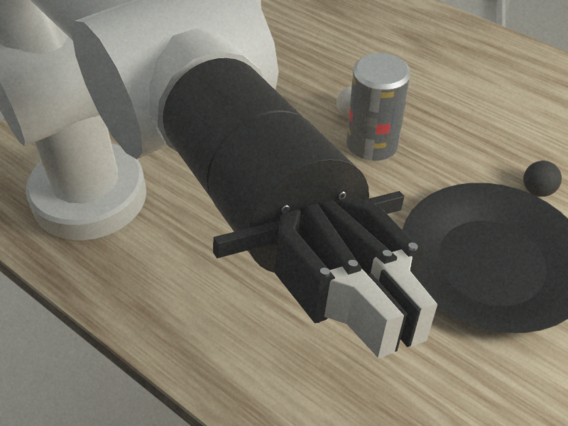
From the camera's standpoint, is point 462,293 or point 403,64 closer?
point 462,293

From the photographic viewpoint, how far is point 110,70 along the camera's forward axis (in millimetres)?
460

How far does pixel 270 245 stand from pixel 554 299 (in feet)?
1.554

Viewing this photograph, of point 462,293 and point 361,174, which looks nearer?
point 361,174

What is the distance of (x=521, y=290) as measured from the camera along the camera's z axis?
2.483 feet

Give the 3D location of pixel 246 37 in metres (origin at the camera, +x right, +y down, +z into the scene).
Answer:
(-0.026, -0.119, 0.483)

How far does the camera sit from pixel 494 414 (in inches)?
26.32

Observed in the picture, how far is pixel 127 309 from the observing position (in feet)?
2.440

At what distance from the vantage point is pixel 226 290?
29.92 inches

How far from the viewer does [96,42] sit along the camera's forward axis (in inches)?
18.03

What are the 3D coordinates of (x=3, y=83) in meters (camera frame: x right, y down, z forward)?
(-0.254, -0.117, 0.643)

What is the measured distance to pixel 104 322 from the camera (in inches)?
28.87

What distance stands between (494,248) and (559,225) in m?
0.079

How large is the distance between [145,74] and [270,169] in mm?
143

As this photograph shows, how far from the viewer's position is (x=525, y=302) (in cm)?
74.5

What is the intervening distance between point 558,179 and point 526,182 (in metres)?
0.035
